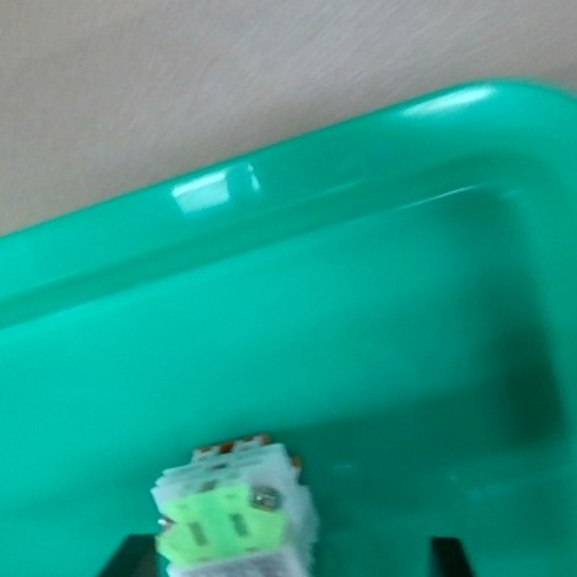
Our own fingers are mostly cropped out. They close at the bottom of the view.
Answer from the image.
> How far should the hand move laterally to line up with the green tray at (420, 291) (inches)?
right by 1.3 in
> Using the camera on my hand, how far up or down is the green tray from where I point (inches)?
up by 2.7 in
